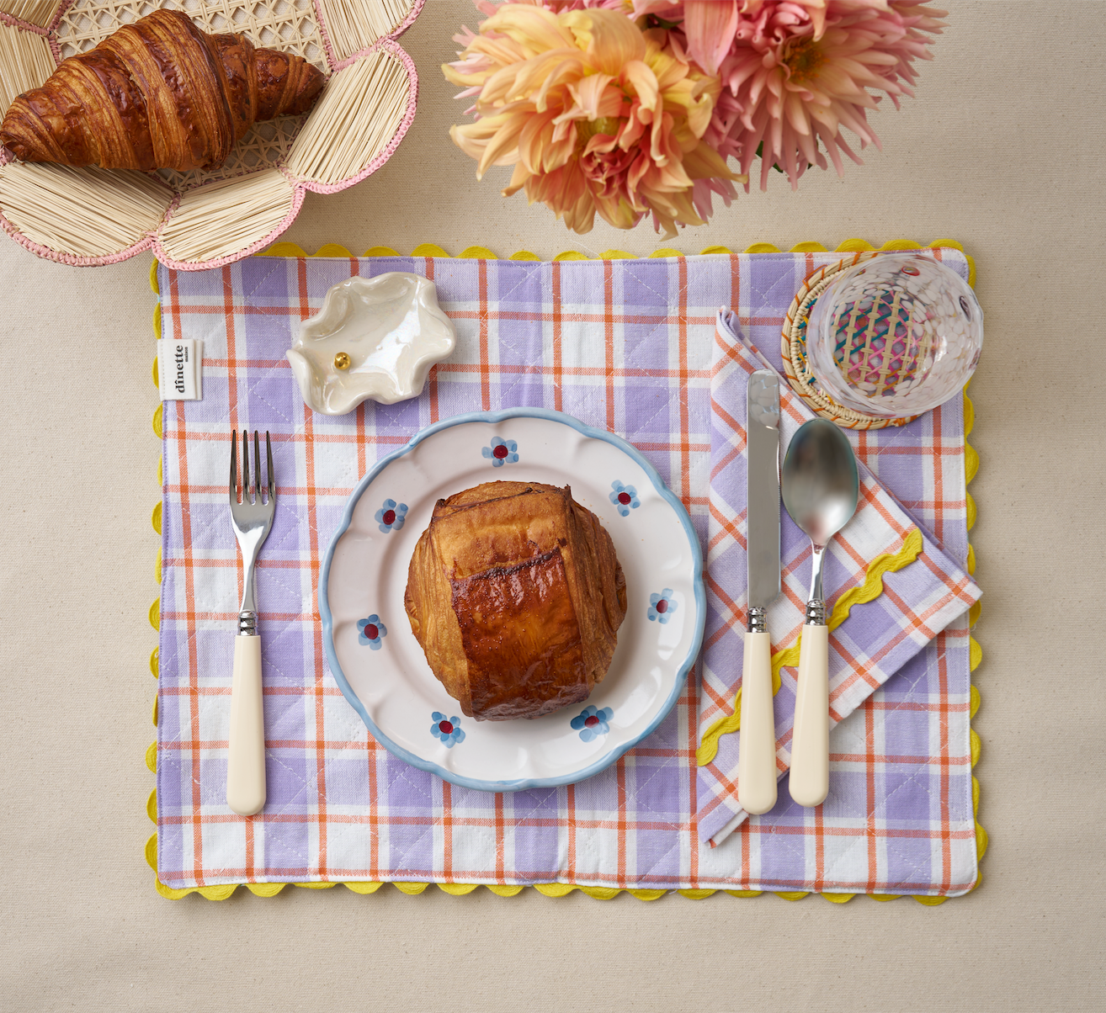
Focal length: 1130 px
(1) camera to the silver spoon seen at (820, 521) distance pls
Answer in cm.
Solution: 59.9 cm
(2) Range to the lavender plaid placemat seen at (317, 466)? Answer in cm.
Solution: 62.2 cm
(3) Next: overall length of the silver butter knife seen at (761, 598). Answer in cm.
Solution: 23.6 cm
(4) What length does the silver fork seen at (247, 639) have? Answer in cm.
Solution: 20.6 cm
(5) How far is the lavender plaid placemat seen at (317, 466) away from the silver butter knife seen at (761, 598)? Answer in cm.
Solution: 25.1 cm
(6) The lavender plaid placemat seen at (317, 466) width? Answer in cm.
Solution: 44.1 cm
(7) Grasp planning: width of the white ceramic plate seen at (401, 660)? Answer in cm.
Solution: 20.5 cm
